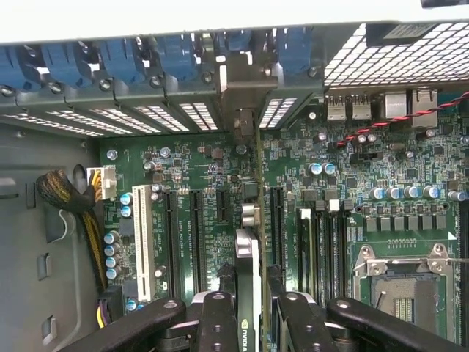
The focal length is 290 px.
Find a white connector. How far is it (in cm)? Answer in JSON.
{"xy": [108, 171], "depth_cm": 21.3}
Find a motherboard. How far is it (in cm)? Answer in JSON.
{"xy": [360, 218], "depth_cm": 22.1}
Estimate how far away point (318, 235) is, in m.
0.222
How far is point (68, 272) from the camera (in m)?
0.192
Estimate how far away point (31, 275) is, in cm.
15.9
